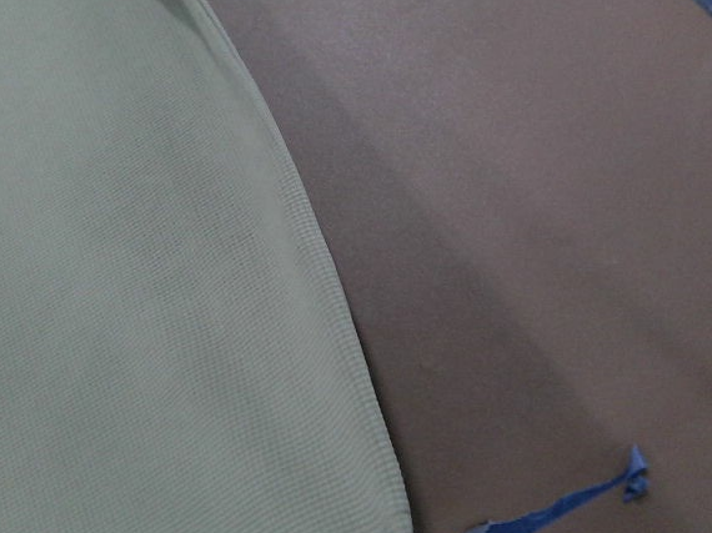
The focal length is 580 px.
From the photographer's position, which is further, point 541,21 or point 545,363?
point 541,21

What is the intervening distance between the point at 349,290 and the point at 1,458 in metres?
0.157

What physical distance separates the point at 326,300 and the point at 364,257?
0.025m

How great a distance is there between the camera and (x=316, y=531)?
192 mm

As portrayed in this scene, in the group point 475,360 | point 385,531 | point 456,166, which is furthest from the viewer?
point 456,166

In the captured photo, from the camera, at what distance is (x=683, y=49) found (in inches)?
8.61

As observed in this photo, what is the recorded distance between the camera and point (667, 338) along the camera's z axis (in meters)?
0.193

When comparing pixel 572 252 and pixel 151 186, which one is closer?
pixel 572 252

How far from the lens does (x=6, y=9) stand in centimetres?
30.6

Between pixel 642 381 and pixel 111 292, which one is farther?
pixel 111 292

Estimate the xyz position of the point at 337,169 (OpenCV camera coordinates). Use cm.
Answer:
(-0.7, -4.0, 23.8)

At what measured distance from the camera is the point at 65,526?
21.8cm

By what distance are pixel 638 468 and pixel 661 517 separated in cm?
1.5

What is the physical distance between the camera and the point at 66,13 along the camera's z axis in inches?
11.63

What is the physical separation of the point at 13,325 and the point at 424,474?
186 mm

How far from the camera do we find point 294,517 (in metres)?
0.195

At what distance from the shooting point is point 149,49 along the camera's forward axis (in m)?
0.276

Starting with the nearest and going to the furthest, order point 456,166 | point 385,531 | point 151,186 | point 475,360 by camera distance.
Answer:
point 385,531 < point 475,360 < point 456,166 < point 151,186

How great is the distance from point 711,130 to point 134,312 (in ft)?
0.762

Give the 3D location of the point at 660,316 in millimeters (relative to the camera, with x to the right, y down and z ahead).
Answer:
(103, 17, 196)

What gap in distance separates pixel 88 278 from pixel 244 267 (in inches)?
2.83

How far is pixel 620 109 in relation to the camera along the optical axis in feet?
0.715

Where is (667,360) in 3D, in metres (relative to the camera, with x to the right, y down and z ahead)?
(0.103, 0.031, 0.192)
